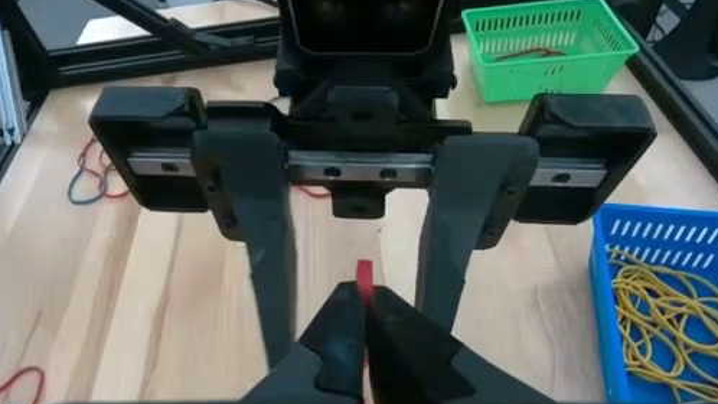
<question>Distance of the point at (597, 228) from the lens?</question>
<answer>34.2 cm</answer>
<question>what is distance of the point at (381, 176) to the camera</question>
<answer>16.6 cm</answer>
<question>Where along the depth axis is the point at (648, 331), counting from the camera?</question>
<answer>34.2 cm</answer>
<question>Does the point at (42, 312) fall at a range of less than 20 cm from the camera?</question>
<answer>no</answer>
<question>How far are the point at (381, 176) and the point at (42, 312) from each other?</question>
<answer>37.5 cm</answer>
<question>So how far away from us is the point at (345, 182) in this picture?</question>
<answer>17.4 cm</answer>
